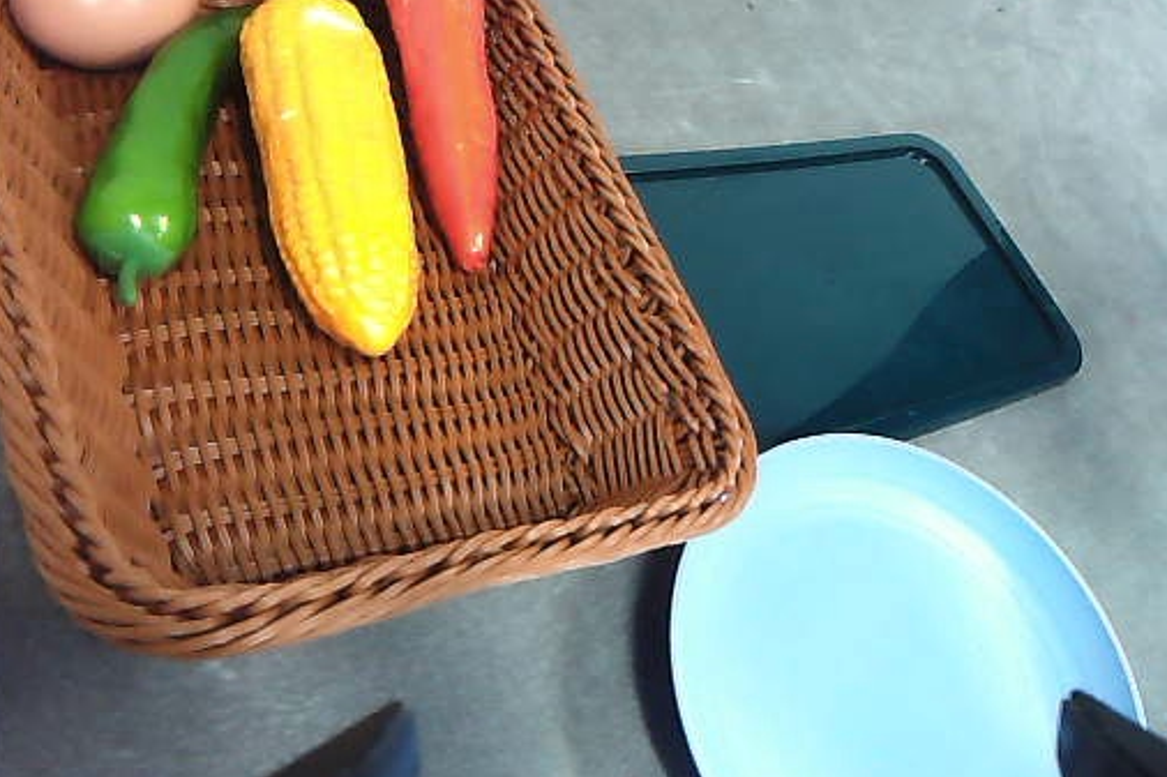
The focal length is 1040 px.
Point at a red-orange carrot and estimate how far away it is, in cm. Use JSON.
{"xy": [441, 70], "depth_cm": 37.9}
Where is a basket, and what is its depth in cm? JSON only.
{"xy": [450, 416], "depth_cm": 35.7}
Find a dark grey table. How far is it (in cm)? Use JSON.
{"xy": [912, 56], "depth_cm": 64.2}
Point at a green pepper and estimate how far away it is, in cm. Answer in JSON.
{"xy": [141, 157], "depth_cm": 31.8}
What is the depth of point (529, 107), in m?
0.394
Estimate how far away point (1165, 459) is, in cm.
55.0
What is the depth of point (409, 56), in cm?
38.0
